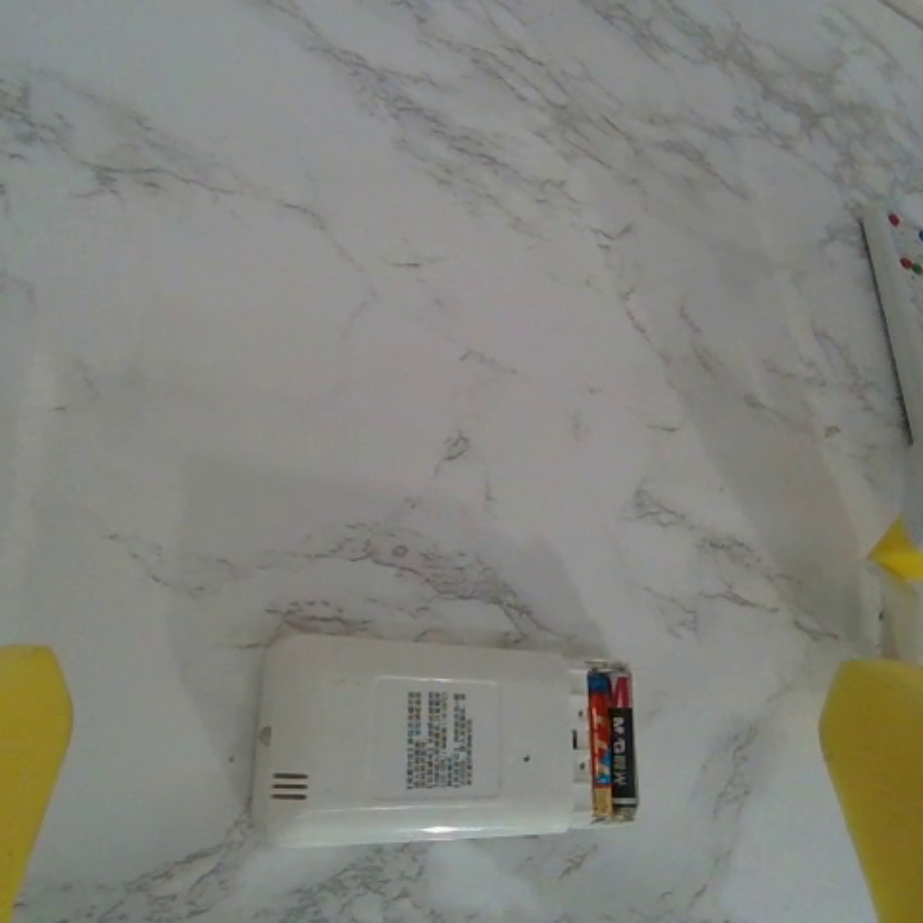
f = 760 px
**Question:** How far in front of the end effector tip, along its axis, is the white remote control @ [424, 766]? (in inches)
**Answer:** About 2.7 in.

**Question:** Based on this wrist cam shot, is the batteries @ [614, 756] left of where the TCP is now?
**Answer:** Nope.

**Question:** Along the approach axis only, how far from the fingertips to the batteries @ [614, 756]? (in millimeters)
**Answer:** About 96 mm.

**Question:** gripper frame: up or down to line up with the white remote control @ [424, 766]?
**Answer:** Down.

